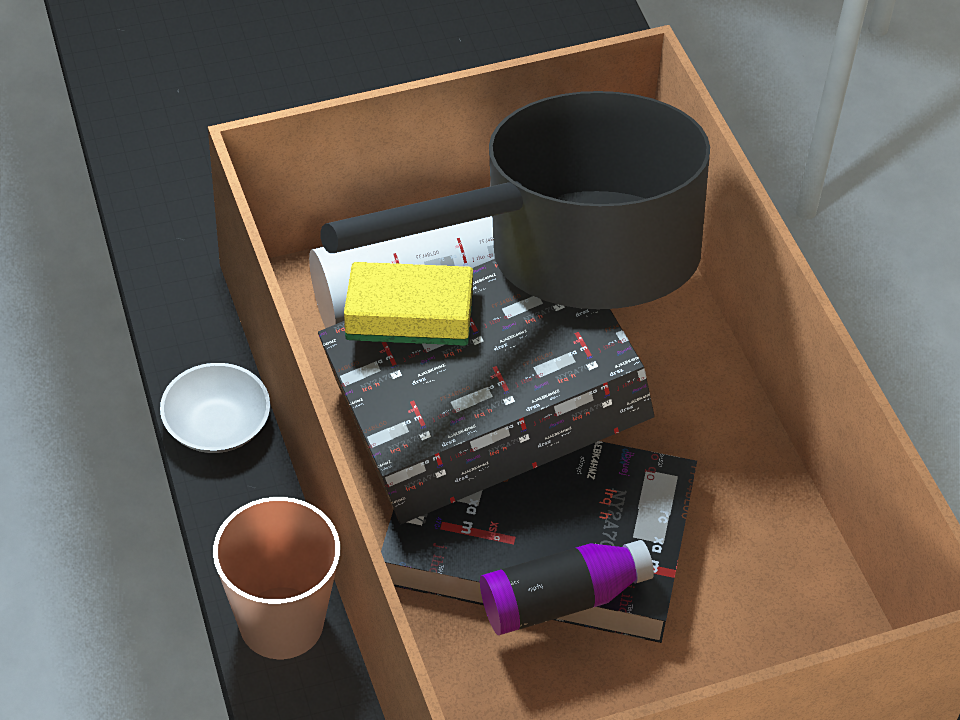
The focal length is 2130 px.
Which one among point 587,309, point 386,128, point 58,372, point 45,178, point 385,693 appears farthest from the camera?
point 45,178

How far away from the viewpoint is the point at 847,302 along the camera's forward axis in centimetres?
273.2

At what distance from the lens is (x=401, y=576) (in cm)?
163.0

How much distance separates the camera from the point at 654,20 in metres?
3.042

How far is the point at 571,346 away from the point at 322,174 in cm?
28.7

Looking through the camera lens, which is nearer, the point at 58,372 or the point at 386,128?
the point at 386,128

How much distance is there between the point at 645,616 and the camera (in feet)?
5.233

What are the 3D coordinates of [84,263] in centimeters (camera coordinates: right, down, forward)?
(-50.5, -12.3, 272.3)

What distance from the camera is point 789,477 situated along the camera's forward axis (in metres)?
1.718

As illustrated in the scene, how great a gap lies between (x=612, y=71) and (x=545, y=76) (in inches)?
2.47

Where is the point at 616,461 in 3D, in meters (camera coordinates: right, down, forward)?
(0.108, 0.080, 1.682)

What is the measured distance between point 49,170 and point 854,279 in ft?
3.494

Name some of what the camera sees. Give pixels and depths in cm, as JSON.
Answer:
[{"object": "sponge", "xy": [409, 303], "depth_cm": 163.9}, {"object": "cup", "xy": [278, 568], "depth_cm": 161.9}]

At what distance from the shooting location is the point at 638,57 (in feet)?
5.915

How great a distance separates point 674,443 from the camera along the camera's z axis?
173.5cm

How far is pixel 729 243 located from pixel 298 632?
19.41 inches

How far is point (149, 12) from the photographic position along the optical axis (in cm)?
202.6

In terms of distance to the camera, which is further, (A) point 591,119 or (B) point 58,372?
(B) point 58,372
